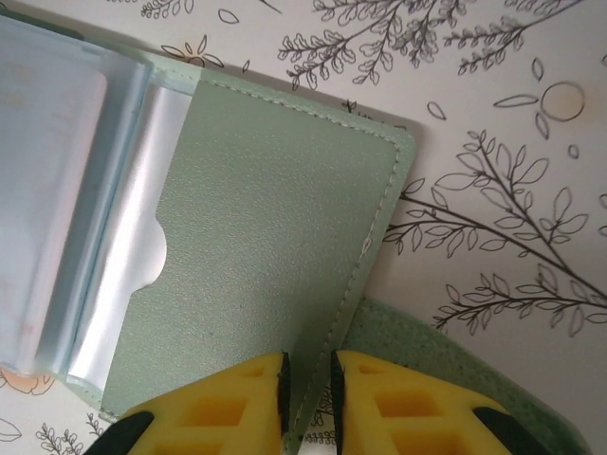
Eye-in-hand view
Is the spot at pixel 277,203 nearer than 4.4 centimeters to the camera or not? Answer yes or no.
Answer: no
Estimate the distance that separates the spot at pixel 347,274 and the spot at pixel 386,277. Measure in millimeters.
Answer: approx. 11 millimeters
